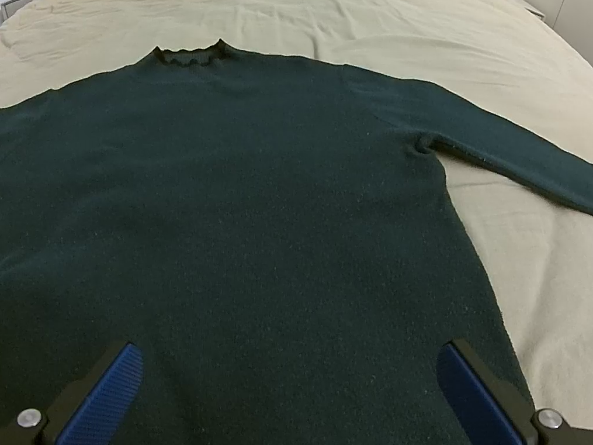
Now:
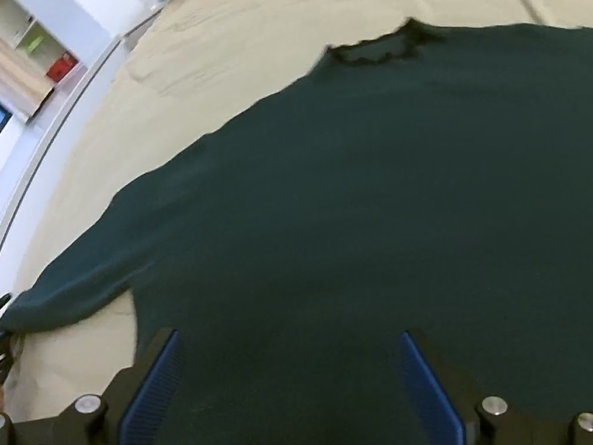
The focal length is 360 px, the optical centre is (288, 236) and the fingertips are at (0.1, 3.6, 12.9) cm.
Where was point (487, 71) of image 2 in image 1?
[257, 80]
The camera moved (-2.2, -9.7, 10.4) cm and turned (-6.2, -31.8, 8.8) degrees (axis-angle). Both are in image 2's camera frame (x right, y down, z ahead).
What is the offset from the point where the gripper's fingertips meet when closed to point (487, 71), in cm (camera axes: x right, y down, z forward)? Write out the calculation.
In image 1: (257, 80)
Lens distortion: too large to triangulate
Depth by eye ≈ 23.3 cm
Right of the camera ≈ 15.9 cm
Down from the camera ≈ -13.1 cm
Offset = (right, down, depth) - fingertips = (15.9, -13.1, 23.3) - (0.1, 3.6, 12.9) = (15.8, -16.7, 10.4) cm
Between the fingers? no
